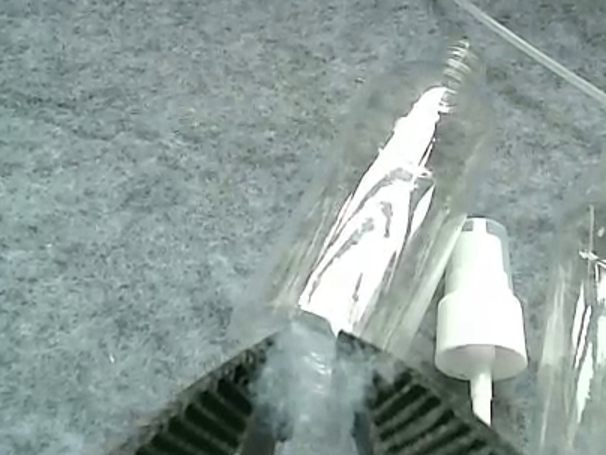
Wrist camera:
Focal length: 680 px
What's the camera's distance to the point at (386,376)? (in cm)
Answer:
Maybe 11.5 centimeters.
distance camera the point at (192,27)
(in cm)
Answer:
24.3 centimeters.
I'd like the distance from the camera to the point at (551,108). (in cm)
Answer:
The point at (551,108) sits about 22.7 centimeters away.
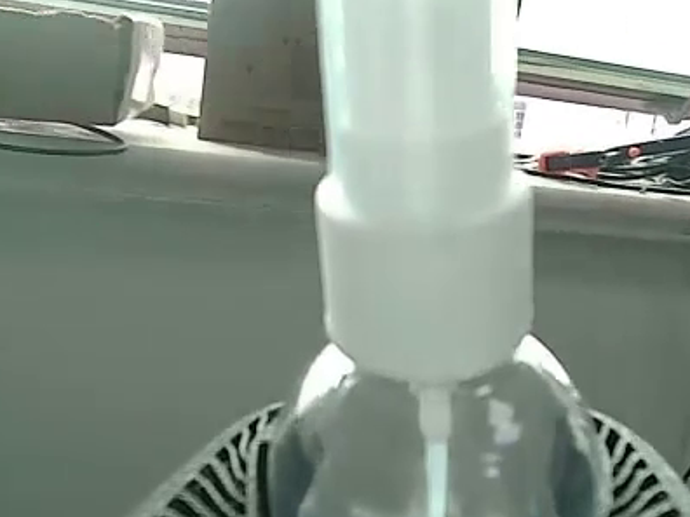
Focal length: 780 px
What's the camera's distance to the point at (657,317)? (in cm)
Answer:
Maybe 52.4 centimeters.
distance camera the point at (58,355)
(in cm)
Answer:
45.2 centimeters.
I'd like the distance from the camera to the point at (51,181). (in cm)
Answer:
The point at (51,181) sits about 42.5 centimeters away.
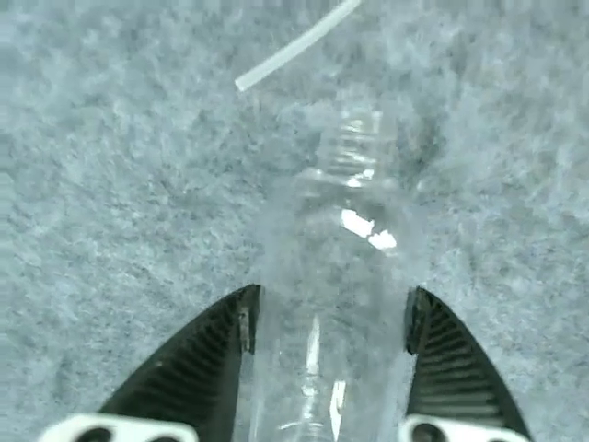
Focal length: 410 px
What's the camera's distance to the thin dip tube located at (294,47)? (in cm)
Answer:
Maybe 11.3 centimeters.
distance camera the point at (32,46)
(in cm)
Answer:
11.2 centimeters.
I'd like the distance from the camera to the point at (312,39). (in cm)
Answer:
The point at (312,39) sits about 11.3 centimeters away.
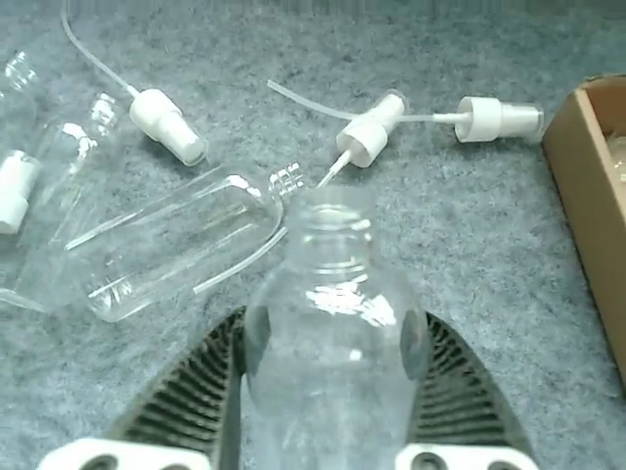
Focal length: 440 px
What's the camera's distance to the point at (481,232)? (in cm)
Answer:
Maybe 22.8 centimeters.
distance camera the grey carpet located at (460,255)
(in cm)
Answer:
22.4 centimeters.
I'd like the distance from the camera to the point at (463,165). (in cm)
Answer:
The point at (463,165) sits about 24.3 centimeters away.
